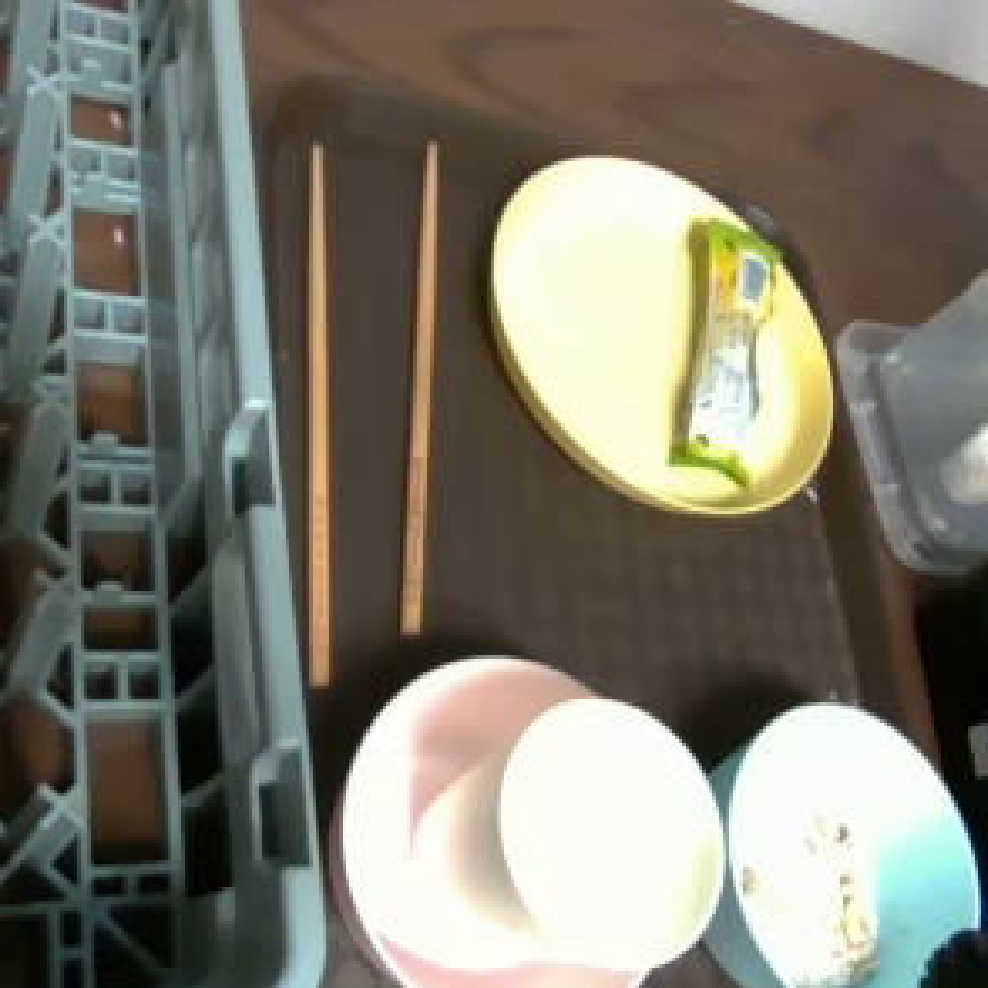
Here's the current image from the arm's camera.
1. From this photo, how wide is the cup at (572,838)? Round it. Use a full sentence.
From the image, the width of the cup at (572,838) is estimated at 10 centimetres.
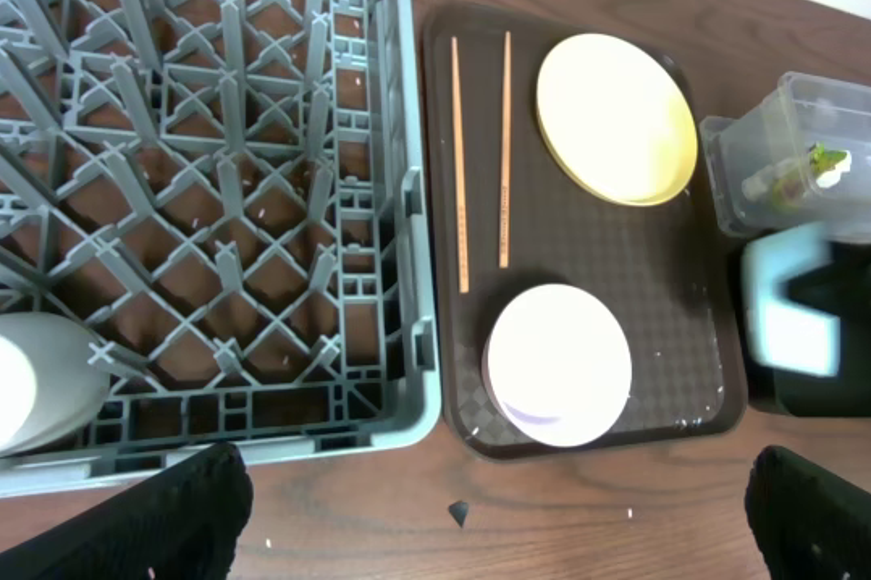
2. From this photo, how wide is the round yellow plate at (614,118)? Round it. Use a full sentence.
From the image, the width of the round yellow plate at (614,118) is estimated at 19 centimetres.
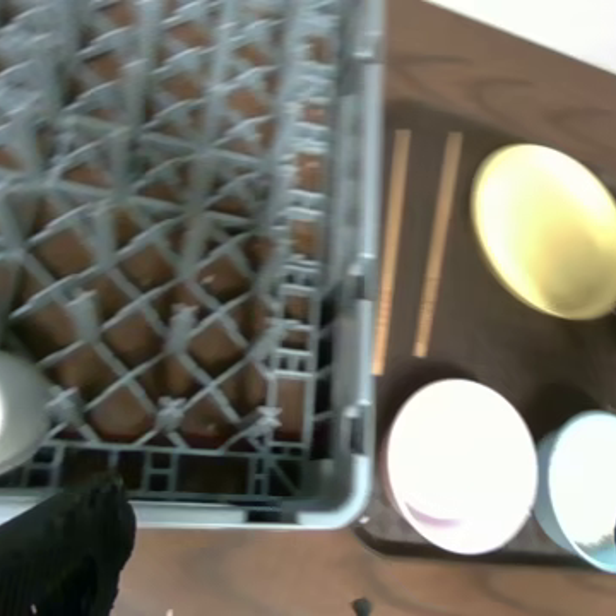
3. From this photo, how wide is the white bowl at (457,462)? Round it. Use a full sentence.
From the image, the width of the white bowl at (457,462) is estimated at 13 centimetres.
